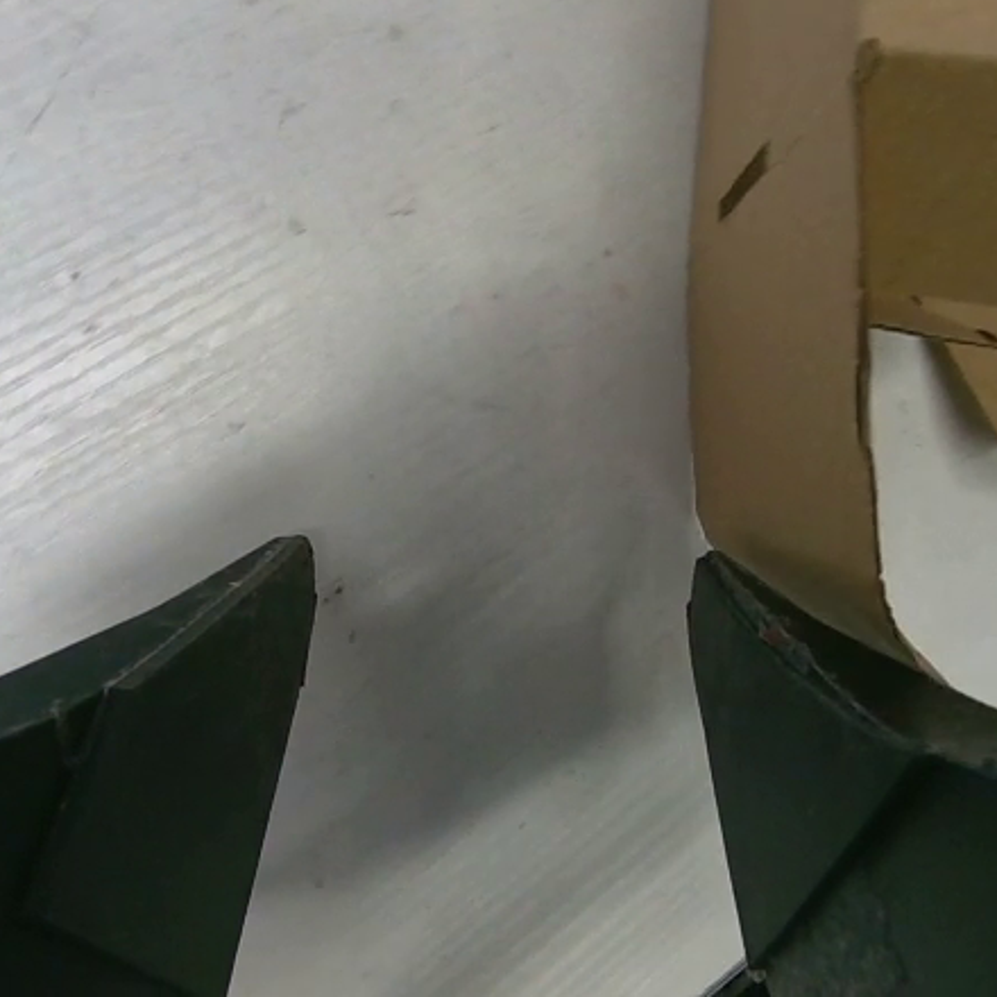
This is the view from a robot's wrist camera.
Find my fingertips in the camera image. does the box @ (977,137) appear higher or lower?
higher
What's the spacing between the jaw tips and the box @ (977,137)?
around 9.2 cm
